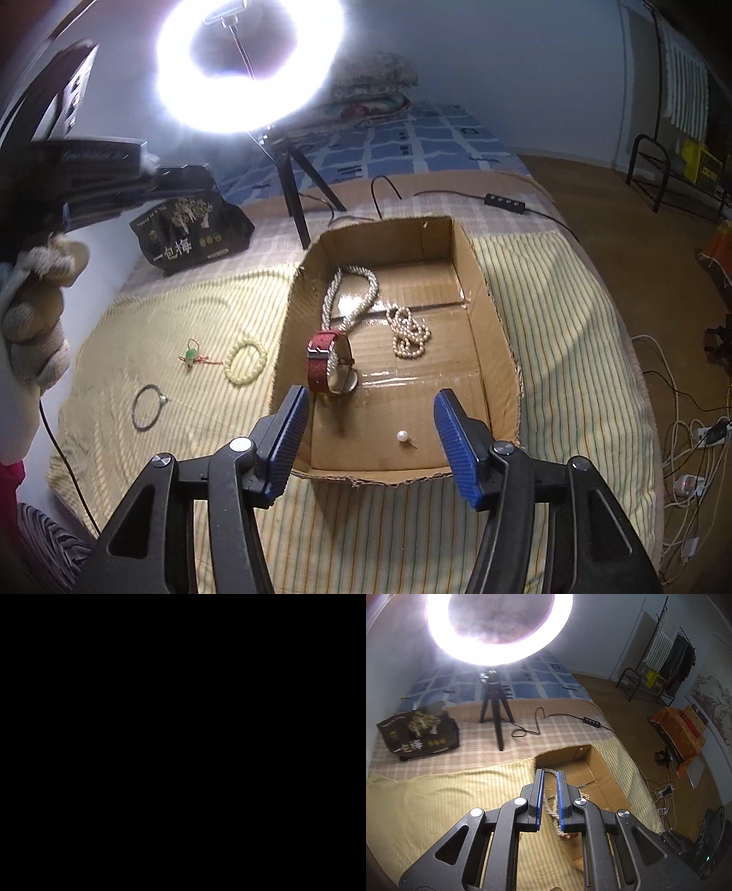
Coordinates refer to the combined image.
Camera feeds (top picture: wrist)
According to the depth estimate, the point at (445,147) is 26 in from the camera.
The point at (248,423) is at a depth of 10 in.
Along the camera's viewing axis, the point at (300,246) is 17 in out.
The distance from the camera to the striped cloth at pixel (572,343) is 9 in.
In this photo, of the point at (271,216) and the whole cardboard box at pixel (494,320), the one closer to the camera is the whole cardboard box at pixel (494,320).
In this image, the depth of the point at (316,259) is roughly 12 in.
